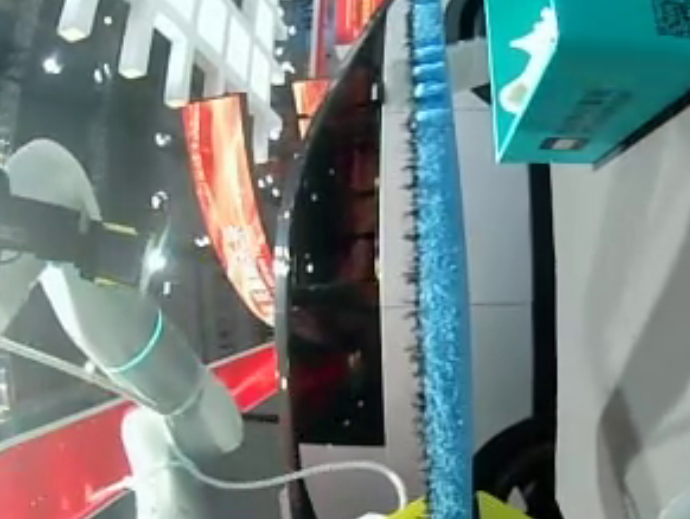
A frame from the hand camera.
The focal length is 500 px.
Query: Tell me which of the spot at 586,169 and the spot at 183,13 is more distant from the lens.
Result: the spot at 183,13
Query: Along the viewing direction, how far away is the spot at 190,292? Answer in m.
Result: 7.07 m
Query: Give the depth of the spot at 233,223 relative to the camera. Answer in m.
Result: 6.95 m
